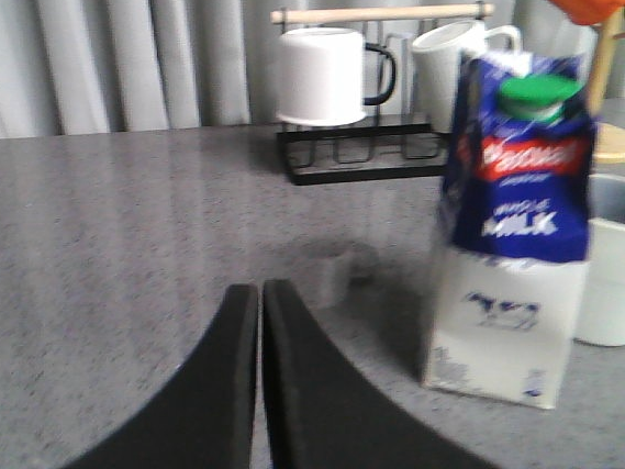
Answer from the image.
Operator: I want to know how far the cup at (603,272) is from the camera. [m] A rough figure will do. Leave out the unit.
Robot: 0.35
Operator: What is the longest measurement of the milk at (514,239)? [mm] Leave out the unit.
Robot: 199
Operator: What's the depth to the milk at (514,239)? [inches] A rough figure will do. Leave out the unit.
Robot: 11
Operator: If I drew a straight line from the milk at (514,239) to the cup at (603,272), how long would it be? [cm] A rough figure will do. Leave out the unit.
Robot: 12
